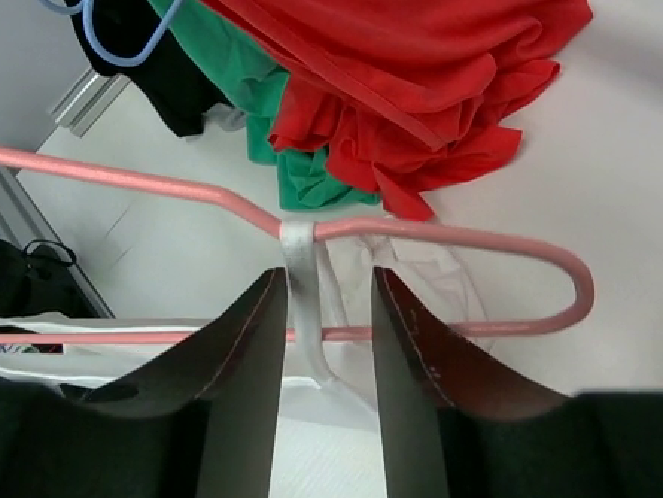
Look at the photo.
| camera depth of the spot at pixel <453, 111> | 40.6 centimeters |
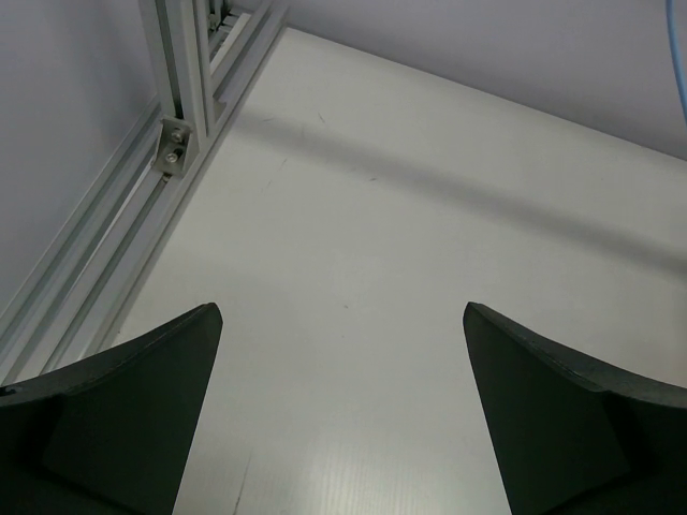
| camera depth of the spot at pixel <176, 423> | 11.2 centimeters |
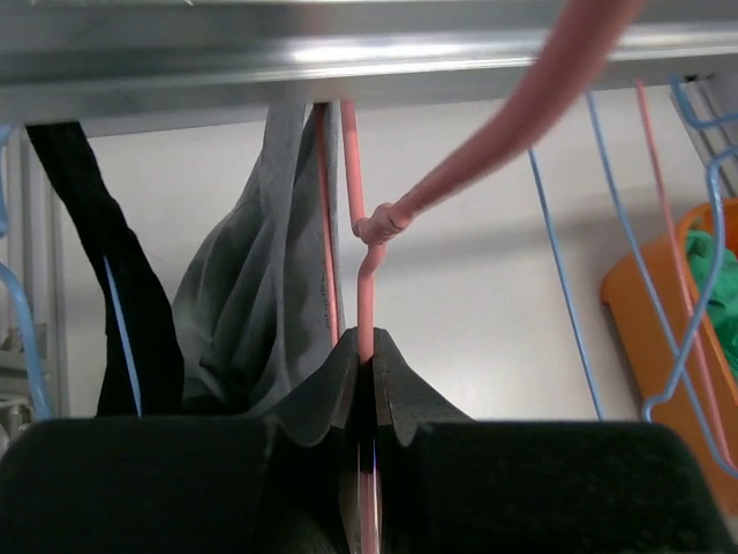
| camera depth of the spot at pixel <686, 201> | 74.2 centimeters |
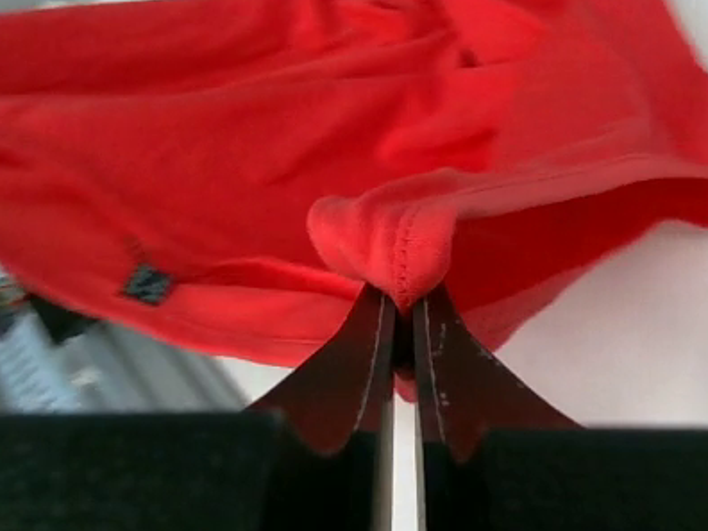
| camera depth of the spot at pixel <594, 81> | 33.0 centimeters |
